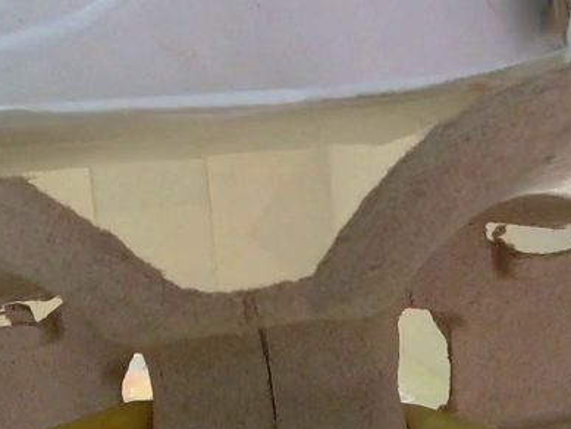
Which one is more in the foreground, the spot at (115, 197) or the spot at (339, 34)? spot at (115, 197)
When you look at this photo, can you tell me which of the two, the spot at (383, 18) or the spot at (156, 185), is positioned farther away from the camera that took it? spot at (383, 18)
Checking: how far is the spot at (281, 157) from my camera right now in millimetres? 257
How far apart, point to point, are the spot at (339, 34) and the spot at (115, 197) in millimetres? 163
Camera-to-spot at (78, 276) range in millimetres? 63
